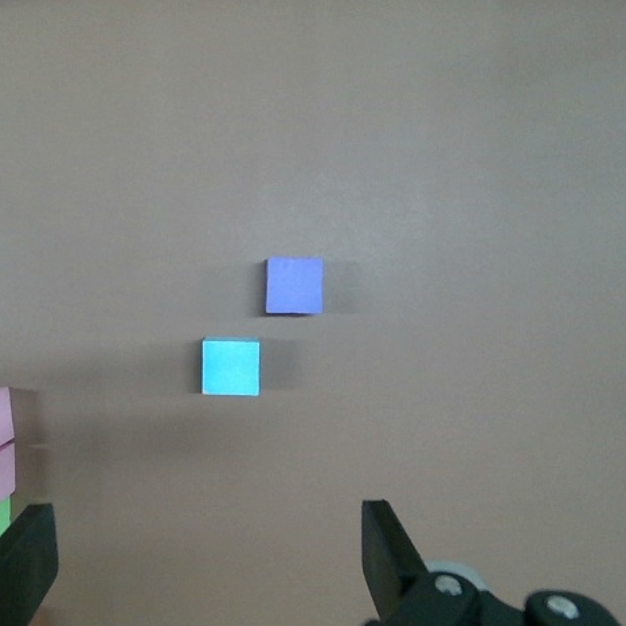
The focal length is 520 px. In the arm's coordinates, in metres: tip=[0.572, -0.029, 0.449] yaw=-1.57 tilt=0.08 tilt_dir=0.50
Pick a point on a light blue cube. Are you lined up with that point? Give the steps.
Light blue cube: at (231, 359)
Where the gripper would land: (244, 358)
Gap right in the image ≈ -0.014 m
Gap up in the image ≈ 0.000 m
Image right, in the arm's axes = (cos(yaw), sin(yaw)) = (cos(-1.57), sin(-1.57)) = (0.001, -1.000)
Image up, in the arm's axes = (-sin(yaw), cos(yaw)) = (1.000, 0.001)
Move = gap right * image right + gap up * image up = -0.014 * (0.001, -1.000) + 0.000 * (1.000, 0.001) = (0.000, 0.014) m
Target = tip + move = (0.572, -0.029) + (0.000, 0.014) = (0.572, -0.015) m
Distance to move = sqrt(0.000^2 + 0.014^2) = 0.014 m
Lined up (within 0.02 m)? 0.014 < 0.02, so yes
